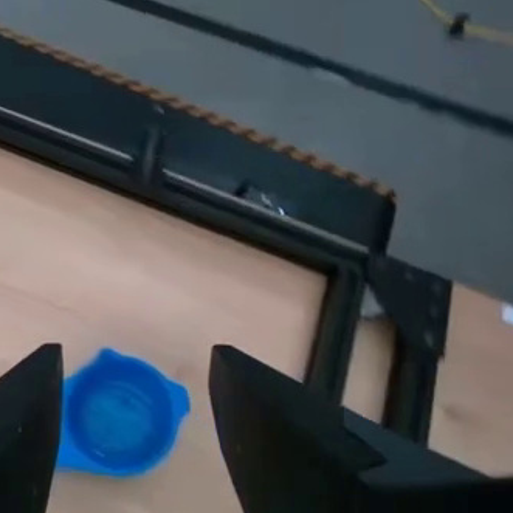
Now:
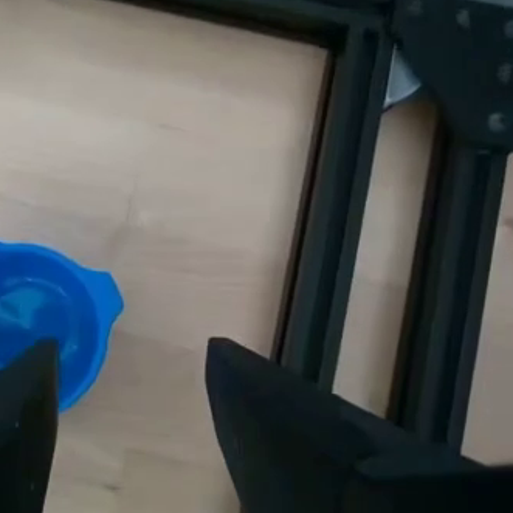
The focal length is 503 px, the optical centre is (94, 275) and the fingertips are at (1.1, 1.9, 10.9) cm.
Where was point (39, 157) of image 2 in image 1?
[138, 309]
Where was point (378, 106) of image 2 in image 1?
[357, 316]
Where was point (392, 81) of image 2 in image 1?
[366, 302]
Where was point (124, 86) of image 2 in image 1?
[196, 275]
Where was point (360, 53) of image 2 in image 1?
[345, 282]
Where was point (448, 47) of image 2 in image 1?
[400, 291]
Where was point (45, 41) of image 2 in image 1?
[148, 239]
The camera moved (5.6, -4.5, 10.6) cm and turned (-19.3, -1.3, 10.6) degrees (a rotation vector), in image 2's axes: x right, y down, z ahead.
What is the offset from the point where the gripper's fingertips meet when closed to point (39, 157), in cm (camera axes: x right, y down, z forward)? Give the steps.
Match in image 1: (138, 309)
Lens distortion: small
Without the rotation = (138, 309) rotated by (19.3, 1.3, -10.6) degrees = (141, 127)
Shift in x = 141 - 39 = 102 px
Pixels from centre = 141 - 94 = 47 px
Depth = (focal length · move right - pixels from centre · move ahead) / shift = (503 · 5.6 - 47 · 10.6) / 102 = (2816.8 - 498.2) / 102 = 2318.6 / 102 = 22.7 cm
Right of the camera = (x - centre x) · depth / focal length = (39 - 94) · 22.7 / 503 = -2.5 cm
Down from the camera = (y - centre y) · depth / focal length = (157 - 275) · 22.7 / 503 = -5.3 cm
Offset = (right, down, depth) - fingertips = (-2.5, -5.3, 22.7) - (1.1, 1.9, 10.9) = (-3.6, -7.2, 11.8) cm
Would the fingertips close on that exact spot? no
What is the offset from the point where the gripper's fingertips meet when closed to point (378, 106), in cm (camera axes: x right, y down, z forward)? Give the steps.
Match in image 1: (357, 316)
Lens distortion: small, but the shift is too small to rely on once the turn is undone
Depth ≈ 21.8 cm
Right of the camera ≈ 12.5 cm
Down from the camera ≈ -7.4 cm
Offset = (right, down, depth) - fingertips = (12.5, -7.4, 21.8) - (1.1, 1.9, 10.9) = (11.4, -9.3, 10.9) cm
Would the fingertips close on that exact spot? no
